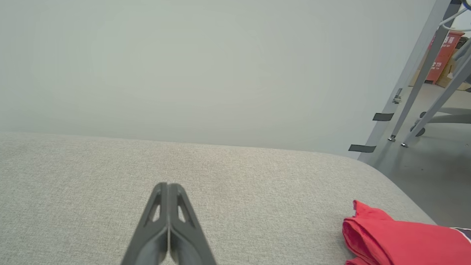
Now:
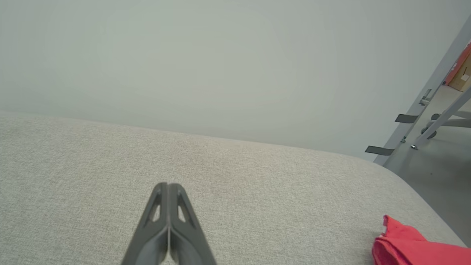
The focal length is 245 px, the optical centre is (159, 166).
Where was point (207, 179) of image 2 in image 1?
[196, 180]
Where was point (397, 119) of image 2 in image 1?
[374, 118]
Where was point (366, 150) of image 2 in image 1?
[349, 149]
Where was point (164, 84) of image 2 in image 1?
[156, 99]
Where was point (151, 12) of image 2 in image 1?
[140, 36]
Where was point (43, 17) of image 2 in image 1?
[43, 45]
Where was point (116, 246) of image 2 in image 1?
[117, 238]
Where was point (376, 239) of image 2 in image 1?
[344, 220]
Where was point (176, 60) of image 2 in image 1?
[166, 77]
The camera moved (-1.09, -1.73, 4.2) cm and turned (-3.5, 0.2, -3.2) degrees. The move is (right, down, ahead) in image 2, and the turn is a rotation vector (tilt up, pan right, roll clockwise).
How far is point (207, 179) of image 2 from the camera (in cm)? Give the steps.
Same point in image 1: (196, 180)
Lens distortion: small
With the camera's turn undone = (196, 180) rotated by (3.5, -0.2, 3.2) degrees = (195, 167)
Parallax in x = 195 - 207 = -12 px
Pixels from centre = 195 - 159 = 36 px
Depth = (focal length * move right - pixels from centre * move ahead) / parallax = (245 * (-1.09) - 36 * 4.2) / (-12) = (-267.05 - 151.2) / (-12) = -418.25 / (-12) = 34.9 cm
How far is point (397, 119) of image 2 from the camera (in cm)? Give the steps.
Same point in image 1: (374, 118)
Lens distortion: too large to triangulate
Depth by eye ~ 55.7 cm
